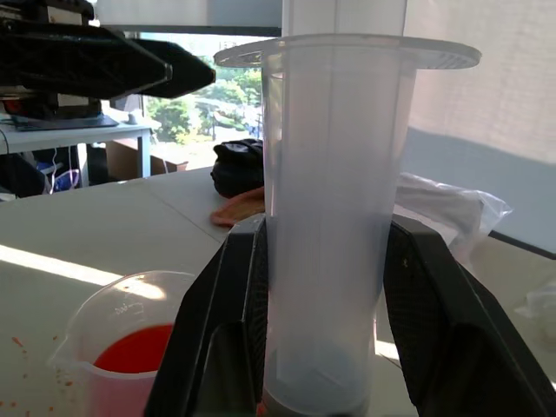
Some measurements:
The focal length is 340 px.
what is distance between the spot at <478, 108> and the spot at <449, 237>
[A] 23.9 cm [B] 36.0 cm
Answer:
[B] 36.0 cm
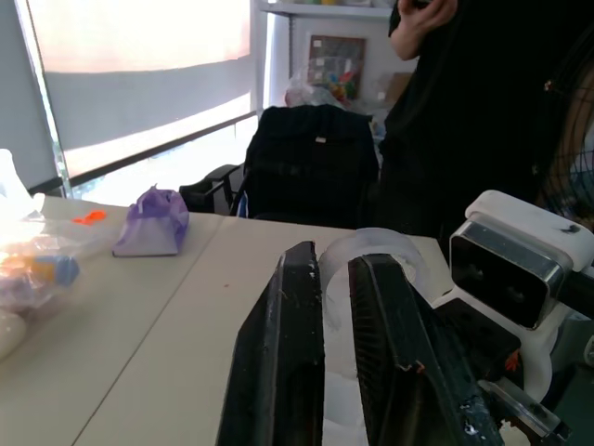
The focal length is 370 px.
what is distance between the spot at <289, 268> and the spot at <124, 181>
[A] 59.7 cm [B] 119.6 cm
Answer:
[B] 119.6 cm
